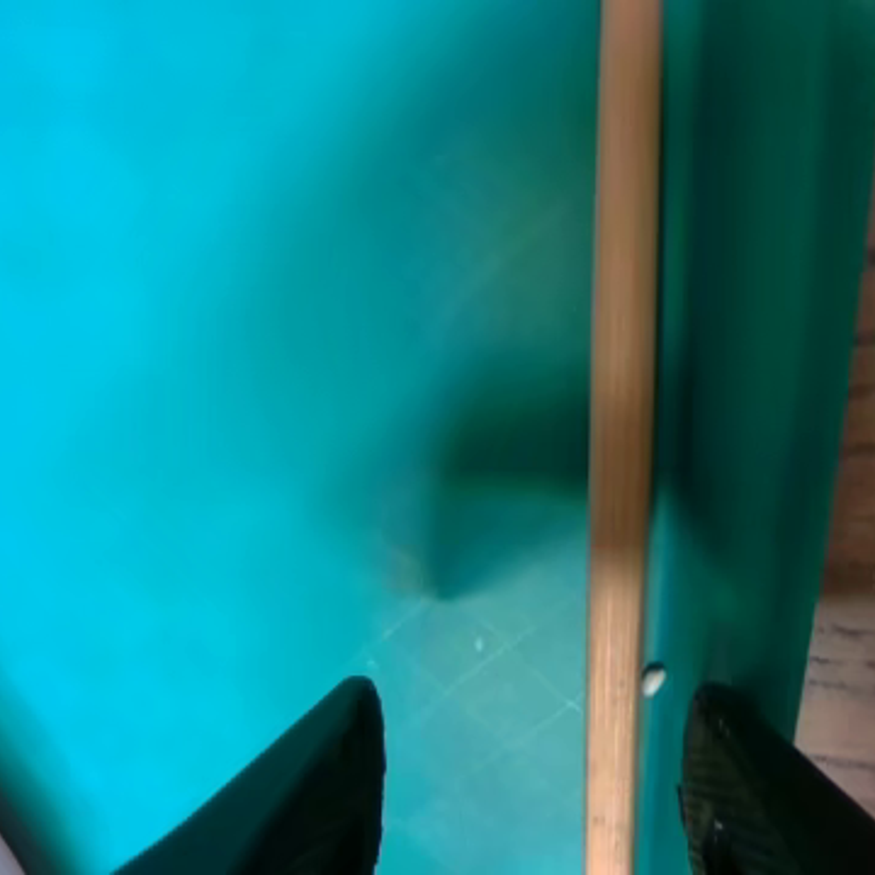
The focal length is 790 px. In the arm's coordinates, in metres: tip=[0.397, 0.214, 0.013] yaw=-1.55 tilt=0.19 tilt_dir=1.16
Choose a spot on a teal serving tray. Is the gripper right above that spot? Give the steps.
Teal serving tray: pixel (127, 365)
Where the gripper would land: (547, 655)
Gap right in the picture ≈ -0.057 m
Gap up in the picture ≈ 0.037 m
Picture right, in the arm's axes = (cos(yaw), sin(yaw)) = (cos(-1.55), sin(-1.55)) = (0.021, -1.000)
Picture up, in the arm's axes = (-sin(yaw), cos(yaw)) = (1.000, 0.021)
Move = gap right × picture right + gap up × picture up = -0.057 × (0.021, -1.000) + 0.037 × (1.000, 0.021) = (0.036, 0.058) m
Target = tip + move = (0.397, 0.214) + (0.036, 0.058) = (0.433, 0.272) m
Distance to move = √(0.036² + 0.058²) = 0.068 m
Lined up (within 0.02 m)? 0.068 ≥ 0.02, so no
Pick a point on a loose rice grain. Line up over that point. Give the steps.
Loose rice grain: pixel (657, 681)
Where the gripper would land: (547, 655)
Gap right in the picture ≈ 0.015 m
Gap up in the picture ≈ -0.002 m
Picture right, in the arm's axes = (cos(yaw), sin(yaw)) = (cos(-1.55), sin(-1.55)) = (0.021, -1.000)
Picture up, in the arm's axes = (-sin(yaw), cos(yaw)) = (1.000, 0.021)
Move = gap right × picture right + gap up × picture up = 0.015 × (0.021, -1.000) + (-0.002) × (1.000, 0.021) = (-0.002, -0.015) m
Target = tip + move = (0.397, 0.214) + (-0.002, -0.015) = (0.395, 0.199) m
Distance to move = √((-0.002)² + (-0.015)²) = 0.015 m
Lined up before moving (within 0.02 m)? 0.015 < 0.02, so yes
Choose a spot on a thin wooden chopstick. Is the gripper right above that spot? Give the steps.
Thin wooden chopstick: pixel (623, 414)
Where the gripper would land: (547, 655)
Gap right in the picture ≈ 0.010 m
Gap up in the picture ≈ 0.037 m
Picture right, in the arm's axes = (cos(yaw), sin(yaw)) = (cos(-1.55), sin(-1.55)) = (0.021, -1.000)
Picture up, in the arm's axes = (-sin(yaw), cos(yaw)) = (1.000, 0.021)
Move = gap right × picture right + gap up × picture up = 0.010 × (0.021, -1.000) + 0.037 × (1.000, 0.021) = (0.037, -0.009) m
Target = tip + move = (0.397, 0.214) + (0.037, -0.009) = (0.434, 0.205) m
Distance to move = √(0.037² + (-0.009)²) = 0.038 m
Lined up (within 0.02 m)? 0.038 ≥ 0.02, so no
